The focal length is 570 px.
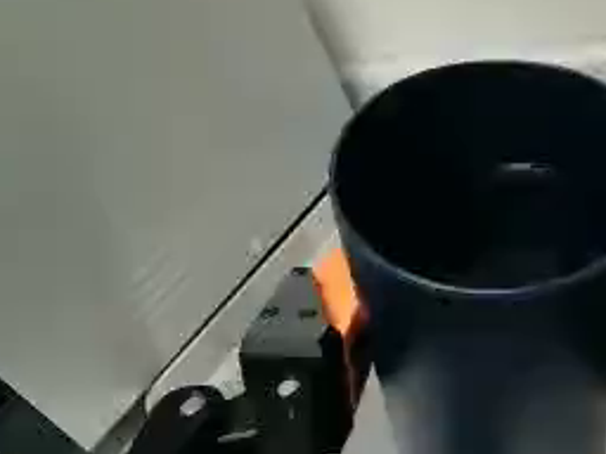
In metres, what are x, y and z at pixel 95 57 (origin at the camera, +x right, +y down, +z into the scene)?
(-0.129, -0.113, 0.419)

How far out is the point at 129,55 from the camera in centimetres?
43.3

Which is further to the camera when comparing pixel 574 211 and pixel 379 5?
pixel 379 5

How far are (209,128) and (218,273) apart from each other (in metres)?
0.114

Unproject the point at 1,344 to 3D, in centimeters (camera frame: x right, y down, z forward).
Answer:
(-16.2, 6.2, 40.9)

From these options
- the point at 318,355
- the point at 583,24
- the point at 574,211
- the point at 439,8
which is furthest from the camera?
the point at 439,8

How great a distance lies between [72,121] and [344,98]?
0.251m

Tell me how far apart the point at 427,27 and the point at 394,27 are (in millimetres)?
39

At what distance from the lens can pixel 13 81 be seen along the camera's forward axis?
1.284 feet

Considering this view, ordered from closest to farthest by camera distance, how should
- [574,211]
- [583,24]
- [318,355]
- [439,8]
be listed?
[318,355], [574,211], [583,24], [439,8]

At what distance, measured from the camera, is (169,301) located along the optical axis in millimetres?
481

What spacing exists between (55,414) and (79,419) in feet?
0.052

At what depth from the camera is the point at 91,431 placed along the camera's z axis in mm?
454

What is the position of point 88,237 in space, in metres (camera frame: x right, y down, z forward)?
(-0.130, 0.003, 0.434)

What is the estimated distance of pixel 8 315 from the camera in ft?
1.343

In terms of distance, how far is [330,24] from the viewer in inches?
24.37

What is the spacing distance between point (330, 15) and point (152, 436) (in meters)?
0.546

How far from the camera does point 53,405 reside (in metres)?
0.435

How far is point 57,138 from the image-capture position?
412 mm

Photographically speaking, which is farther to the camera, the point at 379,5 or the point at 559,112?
the point at 379,5

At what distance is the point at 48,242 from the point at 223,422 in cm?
31.1

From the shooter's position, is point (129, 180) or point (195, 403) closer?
point (195, 403)

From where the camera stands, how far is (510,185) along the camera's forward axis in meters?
0.174
